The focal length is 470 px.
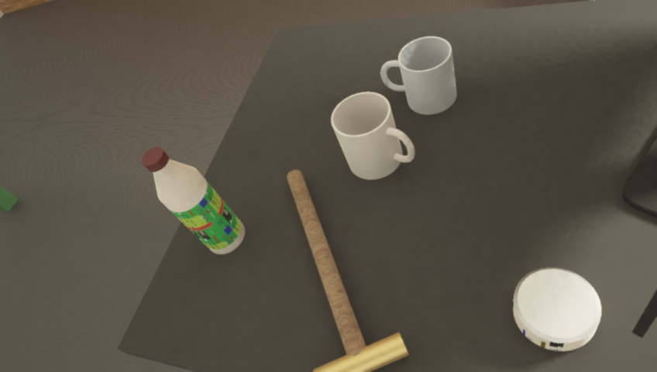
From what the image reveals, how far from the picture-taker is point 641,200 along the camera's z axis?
0.56m

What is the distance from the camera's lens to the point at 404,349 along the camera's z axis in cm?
52.9

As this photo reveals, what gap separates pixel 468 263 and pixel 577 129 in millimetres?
258

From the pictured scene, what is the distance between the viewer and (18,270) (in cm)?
199.7

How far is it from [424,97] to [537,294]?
0.34 metres

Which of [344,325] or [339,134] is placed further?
[339,134]

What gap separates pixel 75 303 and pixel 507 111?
1.74 m

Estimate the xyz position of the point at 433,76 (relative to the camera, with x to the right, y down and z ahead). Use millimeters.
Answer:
(156, -163, 694)

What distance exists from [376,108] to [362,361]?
14.17 inches

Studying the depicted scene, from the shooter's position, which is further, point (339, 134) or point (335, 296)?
point (339, 134)

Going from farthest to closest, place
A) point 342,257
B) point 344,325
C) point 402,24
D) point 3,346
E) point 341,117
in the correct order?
point 3,346, point 402,24, point 341,117, point 342,257, point 344,325

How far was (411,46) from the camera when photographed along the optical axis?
73.8cm

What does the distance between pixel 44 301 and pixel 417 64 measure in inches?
70.52

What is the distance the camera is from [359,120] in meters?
0.73

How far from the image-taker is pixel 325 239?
654 mm

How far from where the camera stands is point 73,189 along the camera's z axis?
2.21 metres

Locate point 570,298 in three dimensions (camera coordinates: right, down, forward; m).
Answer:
(0.257, 0.120, 0.497)

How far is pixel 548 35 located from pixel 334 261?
526 mm

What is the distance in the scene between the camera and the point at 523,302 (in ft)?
1.67

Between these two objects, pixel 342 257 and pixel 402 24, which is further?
pixel 402 24

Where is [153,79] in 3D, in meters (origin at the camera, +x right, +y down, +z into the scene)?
(-0.969, -0.588, 2.581)

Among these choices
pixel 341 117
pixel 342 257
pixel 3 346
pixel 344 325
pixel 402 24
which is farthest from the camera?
pixel 3 346

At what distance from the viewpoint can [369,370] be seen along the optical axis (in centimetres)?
53.5
